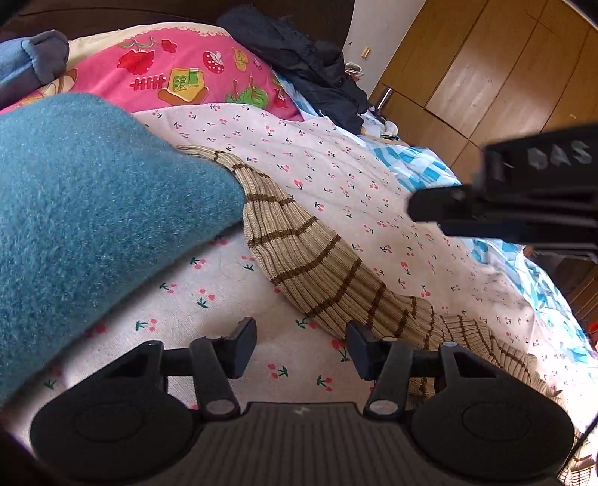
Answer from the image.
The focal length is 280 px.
How far away from the viewer does pixel column 205, row 267 sit?
~178mm

Point to a white cherry-print cloth, then give the depth in mm.
column 336, row 168, 401mm

